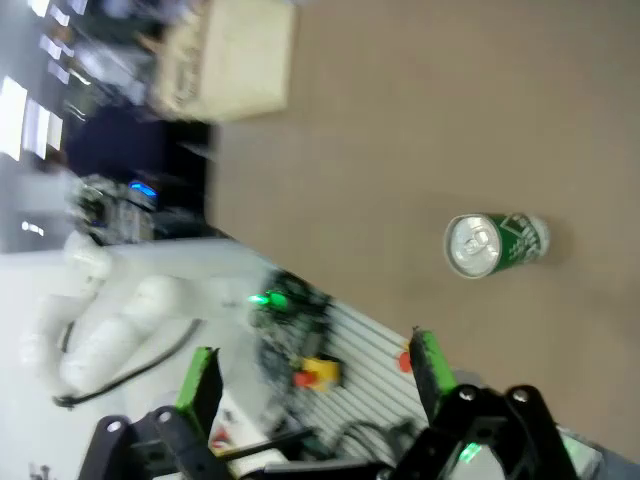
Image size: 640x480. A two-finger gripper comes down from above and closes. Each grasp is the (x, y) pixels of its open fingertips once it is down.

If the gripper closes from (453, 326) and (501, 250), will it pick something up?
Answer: No

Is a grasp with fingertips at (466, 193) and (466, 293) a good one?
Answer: Yes

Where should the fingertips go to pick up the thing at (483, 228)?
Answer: [[482, 203], [492, 286]]

